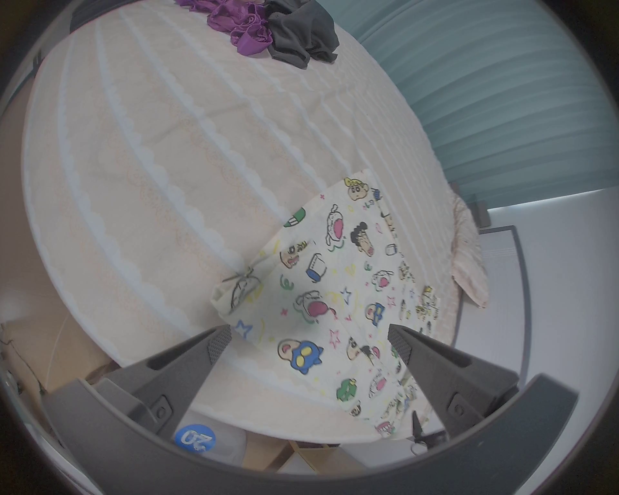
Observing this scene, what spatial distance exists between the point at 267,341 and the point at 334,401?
160 millimetres

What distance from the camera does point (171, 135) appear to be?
0.410ft

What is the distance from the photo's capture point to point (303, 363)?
6.74 inches

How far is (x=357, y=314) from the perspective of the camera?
0.808 ft

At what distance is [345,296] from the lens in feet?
0.777

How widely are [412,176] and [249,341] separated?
0.602 meters

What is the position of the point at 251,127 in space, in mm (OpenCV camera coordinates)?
(-73, -153, 178)

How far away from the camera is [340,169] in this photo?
0.257 metres

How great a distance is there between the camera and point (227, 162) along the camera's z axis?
16.0 centimetres

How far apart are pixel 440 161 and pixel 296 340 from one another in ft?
5.420

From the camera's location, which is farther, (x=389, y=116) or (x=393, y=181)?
(x=389, y=116)

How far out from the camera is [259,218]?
0.580ft

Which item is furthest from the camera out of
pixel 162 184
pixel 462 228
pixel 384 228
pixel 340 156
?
pixel 462 228

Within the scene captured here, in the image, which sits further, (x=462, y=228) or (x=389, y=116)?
(x=462, y=228)

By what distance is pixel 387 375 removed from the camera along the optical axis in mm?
245

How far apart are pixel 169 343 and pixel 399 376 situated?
0.439 meters

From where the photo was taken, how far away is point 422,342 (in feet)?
0.200

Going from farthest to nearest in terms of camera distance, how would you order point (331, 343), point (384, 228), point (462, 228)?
point (462, 228)
point (384, 228)
point (331, 343)

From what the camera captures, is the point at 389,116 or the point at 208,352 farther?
the point at 389,116

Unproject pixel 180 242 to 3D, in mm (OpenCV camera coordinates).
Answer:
(-116, -4, 130)

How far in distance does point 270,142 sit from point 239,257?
0.492 feet

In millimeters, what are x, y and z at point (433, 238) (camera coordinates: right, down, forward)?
(443, -34, 508)

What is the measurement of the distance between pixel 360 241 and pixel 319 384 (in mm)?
218
